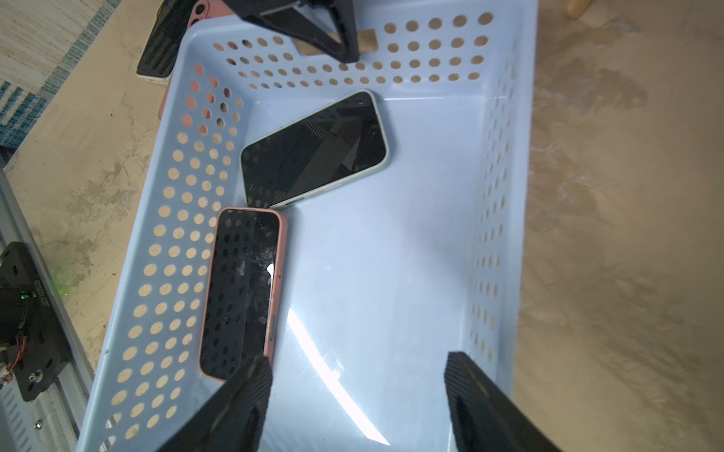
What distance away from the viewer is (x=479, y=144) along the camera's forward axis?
0.701 feet

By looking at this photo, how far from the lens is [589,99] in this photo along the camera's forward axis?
0.198 m

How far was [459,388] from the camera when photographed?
0.284 ft

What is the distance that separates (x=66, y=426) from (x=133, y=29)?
0.495 metres

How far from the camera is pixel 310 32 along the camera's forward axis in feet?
0.562

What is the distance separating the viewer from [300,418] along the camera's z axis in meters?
0.217

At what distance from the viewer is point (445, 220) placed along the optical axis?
210 mm

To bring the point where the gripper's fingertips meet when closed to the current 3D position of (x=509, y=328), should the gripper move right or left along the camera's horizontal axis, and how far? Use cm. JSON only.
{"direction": "right", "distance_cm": 7.0}

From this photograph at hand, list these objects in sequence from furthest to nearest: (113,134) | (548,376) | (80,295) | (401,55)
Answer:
(113,134) > (80,295) > (401,55) > (548,376)

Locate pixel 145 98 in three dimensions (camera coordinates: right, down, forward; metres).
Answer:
(-0.291, -0.161, 0.347)

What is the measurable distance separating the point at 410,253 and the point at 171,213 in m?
0.203

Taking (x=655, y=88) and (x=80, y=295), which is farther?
(x=80, y=295)

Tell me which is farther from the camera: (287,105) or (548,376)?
(287,105)

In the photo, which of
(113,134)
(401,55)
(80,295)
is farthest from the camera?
(113,134)

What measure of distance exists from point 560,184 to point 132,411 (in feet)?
1.205

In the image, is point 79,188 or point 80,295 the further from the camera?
point 79,188

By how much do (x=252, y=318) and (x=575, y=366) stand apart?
248mm

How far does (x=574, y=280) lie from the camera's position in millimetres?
181

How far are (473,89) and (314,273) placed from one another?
20.5 cm

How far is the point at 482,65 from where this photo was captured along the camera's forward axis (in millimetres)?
200

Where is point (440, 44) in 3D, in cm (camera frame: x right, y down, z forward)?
(6.2, -12.6, 19.2)

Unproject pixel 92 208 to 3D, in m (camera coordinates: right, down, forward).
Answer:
(-0.357, -0.019, 0.340)

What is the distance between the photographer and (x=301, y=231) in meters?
0.244

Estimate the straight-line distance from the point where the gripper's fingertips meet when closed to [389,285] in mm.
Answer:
121

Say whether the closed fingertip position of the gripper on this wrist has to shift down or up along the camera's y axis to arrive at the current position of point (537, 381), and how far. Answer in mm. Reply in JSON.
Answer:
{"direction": "down", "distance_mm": 52}

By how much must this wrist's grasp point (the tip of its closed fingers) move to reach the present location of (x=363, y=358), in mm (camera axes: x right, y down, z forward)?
(4, 54, 115)

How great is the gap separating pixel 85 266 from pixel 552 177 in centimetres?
52.4
